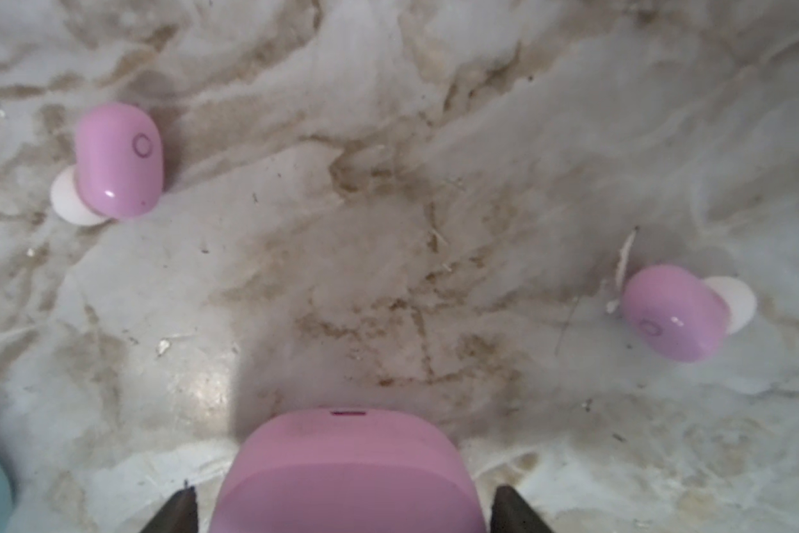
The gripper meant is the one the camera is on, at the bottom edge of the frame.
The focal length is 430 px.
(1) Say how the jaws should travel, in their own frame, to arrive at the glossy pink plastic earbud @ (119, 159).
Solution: 4.2 cm to the left, 6.7 cm up, 2.2 cm forward.
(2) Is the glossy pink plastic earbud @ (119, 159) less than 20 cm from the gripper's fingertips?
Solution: Yep.
